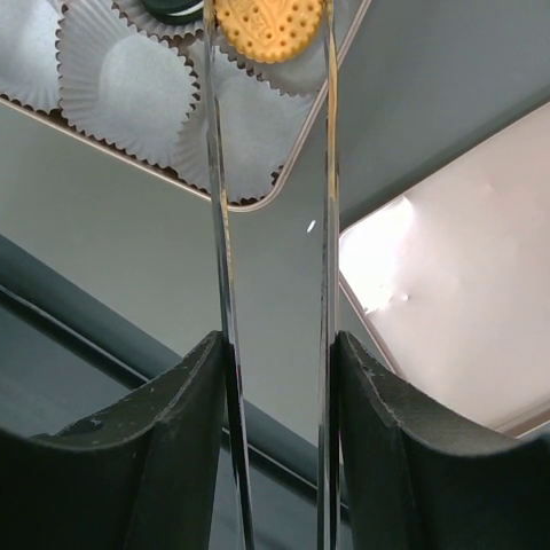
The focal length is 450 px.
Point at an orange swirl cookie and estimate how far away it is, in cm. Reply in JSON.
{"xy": [268, 31], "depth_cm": 21.3}
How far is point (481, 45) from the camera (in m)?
0.24
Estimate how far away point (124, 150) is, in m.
0.23
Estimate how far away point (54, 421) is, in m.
0.30
